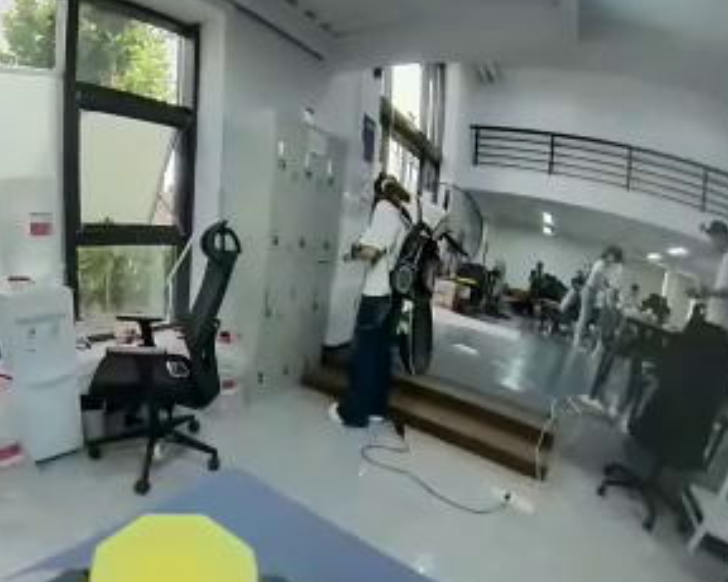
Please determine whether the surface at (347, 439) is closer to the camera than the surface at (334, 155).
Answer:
Yes.
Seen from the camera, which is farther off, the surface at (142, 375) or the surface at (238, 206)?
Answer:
surface at (238, 206)
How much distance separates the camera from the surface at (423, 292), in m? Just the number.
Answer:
2.41
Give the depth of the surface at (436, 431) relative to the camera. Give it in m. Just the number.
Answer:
2.54
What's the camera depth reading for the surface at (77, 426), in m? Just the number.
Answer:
1.36
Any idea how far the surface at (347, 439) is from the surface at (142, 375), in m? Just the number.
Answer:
1.33
